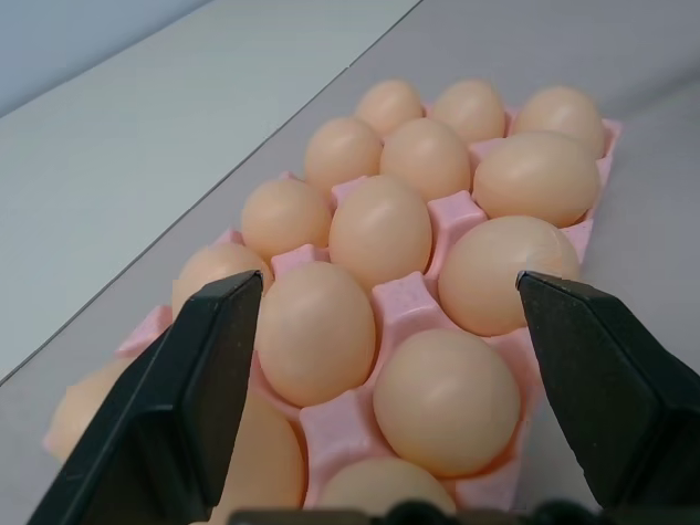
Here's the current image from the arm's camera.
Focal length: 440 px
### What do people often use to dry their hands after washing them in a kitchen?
A towel

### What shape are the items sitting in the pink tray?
Rounded ovals

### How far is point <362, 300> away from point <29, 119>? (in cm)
46.4 centimetres

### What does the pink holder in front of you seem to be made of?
It seems to be made of plastic.

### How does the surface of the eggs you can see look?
Their shells look mostly smooth and plain.

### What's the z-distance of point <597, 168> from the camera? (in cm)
15.0 centimetres

